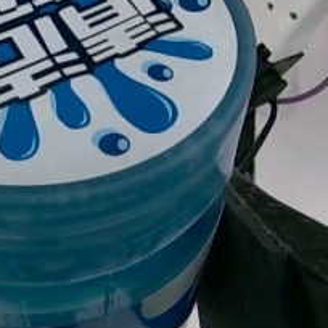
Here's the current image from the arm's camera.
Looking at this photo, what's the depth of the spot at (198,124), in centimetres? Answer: 7.9 centimetres
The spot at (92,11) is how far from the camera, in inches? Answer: 3.5 inches
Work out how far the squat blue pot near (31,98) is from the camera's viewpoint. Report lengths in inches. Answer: 3.1 inches
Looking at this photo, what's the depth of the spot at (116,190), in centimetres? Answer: 7.3 centimetres
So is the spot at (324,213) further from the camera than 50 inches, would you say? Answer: no
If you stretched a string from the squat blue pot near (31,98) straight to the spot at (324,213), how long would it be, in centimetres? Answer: 67.3 centimetres
